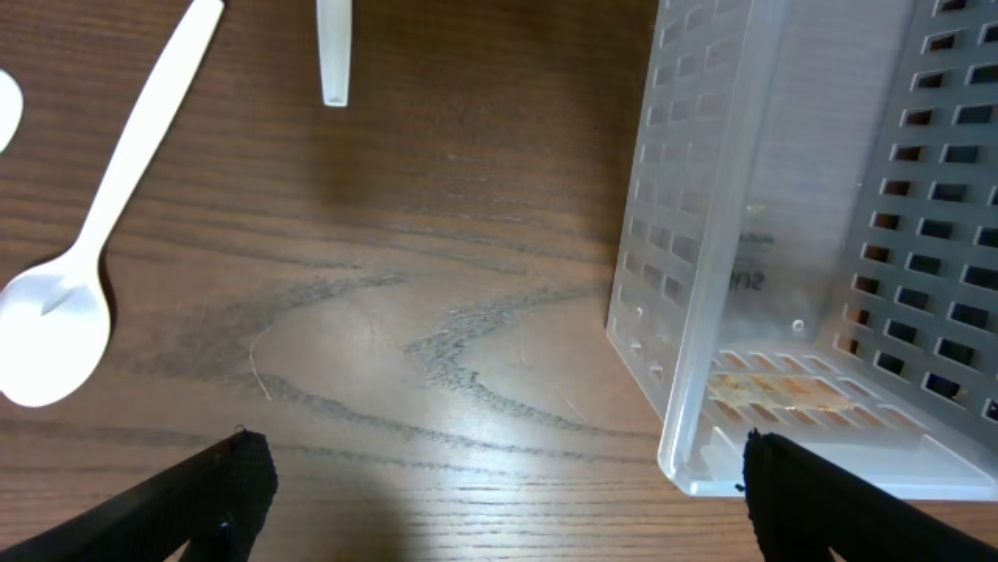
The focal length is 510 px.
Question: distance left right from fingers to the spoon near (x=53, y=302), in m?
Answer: 0.160 left

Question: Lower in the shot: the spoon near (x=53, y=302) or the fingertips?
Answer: the fingertips

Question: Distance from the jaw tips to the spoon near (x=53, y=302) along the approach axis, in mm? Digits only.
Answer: 86

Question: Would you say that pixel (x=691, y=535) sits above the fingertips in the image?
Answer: no

